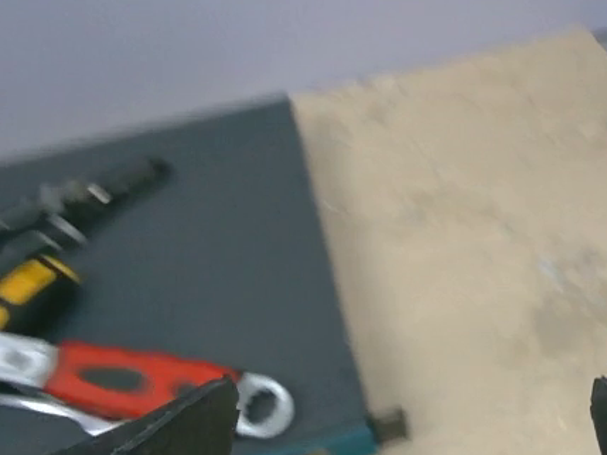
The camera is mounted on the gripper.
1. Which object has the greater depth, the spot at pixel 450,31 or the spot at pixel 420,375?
spot at pixel 450,31
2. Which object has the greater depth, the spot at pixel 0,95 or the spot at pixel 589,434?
spot at pixel 0,95
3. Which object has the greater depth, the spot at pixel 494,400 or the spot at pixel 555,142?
spot at pixel 555,142
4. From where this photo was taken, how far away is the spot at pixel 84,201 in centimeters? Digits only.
45.3
